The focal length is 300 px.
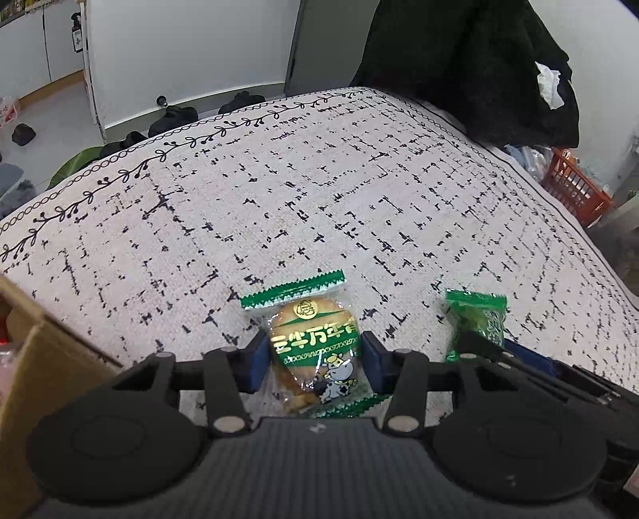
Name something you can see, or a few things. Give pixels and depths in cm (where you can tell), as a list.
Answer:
- biscuit packet (309, 343): 13.9 cm
- cardboard box (35, 359)
- patterned cloth (319, 192): 24.6 cm

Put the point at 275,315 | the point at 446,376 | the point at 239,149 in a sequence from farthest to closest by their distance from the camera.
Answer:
the point at 239,149 > the point at 275,315 > the point at 446,376

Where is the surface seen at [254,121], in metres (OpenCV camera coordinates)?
(-0.068, -0.159, 0.292)

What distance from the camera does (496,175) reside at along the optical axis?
0.325 metres

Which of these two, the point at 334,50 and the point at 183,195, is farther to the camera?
the point at 334,50

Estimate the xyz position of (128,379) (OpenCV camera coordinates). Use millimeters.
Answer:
(-58, 35, 73)

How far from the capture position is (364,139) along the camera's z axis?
310 mm

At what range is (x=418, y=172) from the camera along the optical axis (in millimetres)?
289

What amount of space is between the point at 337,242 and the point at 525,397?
17.4 cm

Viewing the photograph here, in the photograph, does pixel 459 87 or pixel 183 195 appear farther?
pixel 459 87

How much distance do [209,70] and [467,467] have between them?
54.01 inches

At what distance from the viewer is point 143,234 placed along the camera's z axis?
0.197m

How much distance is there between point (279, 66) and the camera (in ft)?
3.945

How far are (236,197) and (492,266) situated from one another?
229 millimetres

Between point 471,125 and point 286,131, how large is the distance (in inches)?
10.65

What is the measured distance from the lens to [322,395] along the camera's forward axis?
131 mm

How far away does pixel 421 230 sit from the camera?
0.241m

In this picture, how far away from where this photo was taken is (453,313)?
0.196 m
